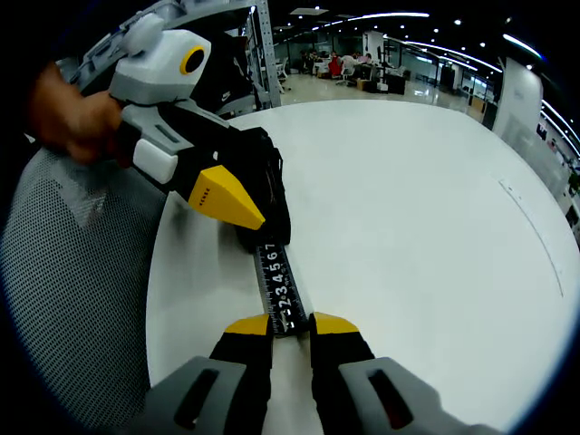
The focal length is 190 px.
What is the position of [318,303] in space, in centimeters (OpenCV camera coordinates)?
(1.8, 5.7, 13.1)

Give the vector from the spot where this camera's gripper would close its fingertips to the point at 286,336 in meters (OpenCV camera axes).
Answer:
(-0.008, 0.013, -0.013)

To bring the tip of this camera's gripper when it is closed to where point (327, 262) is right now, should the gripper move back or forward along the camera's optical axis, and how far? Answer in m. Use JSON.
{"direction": "forward", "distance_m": 0.027}

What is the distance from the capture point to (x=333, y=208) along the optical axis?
0.189 m

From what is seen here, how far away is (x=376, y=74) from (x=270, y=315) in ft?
16.035

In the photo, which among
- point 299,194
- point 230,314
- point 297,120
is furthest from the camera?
point 297,120

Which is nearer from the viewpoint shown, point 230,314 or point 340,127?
point 230,314

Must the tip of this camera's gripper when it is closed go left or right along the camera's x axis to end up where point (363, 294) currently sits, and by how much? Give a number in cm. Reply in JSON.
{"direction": "right", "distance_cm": 4.9}

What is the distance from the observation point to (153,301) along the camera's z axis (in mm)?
136

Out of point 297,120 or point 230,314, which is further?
point 297,120

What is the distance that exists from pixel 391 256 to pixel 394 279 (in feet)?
0.070

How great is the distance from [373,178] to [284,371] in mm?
220

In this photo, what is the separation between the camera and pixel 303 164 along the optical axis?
245 mm

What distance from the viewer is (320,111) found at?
39.7 centimetres

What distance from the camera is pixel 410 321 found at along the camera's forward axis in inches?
4.37

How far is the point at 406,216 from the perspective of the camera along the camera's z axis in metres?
0.174

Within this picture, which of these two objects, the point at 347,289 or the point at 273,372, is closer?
the point at 273,372

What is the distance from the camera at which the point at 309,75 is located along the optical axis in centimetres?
434.9

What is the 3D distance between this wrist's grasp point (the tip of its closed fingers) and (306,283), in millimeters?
25

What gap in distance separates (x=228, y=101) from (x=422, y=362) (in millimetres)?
1065

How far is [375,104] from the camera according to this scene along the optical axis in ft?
1.433

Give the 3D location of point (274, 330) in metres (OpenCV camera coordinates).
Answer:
(-0.012, 0.066, 0.107)

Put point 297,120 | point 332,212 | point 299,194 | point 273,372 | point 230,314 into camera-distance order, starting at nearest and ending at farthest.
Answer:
point 273,372 → point 230,314 → point 332,212 → point 299,194 → point 297,120

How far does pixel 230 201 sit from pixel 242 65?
103.0 cm

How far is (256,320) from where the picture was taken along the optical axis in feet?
0.309

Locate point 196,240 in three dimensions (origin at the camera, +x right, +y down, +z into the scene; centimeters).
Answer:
(-10.0, 1.7, 18.0)

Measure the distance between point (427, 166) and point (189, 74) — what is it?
32.4cm
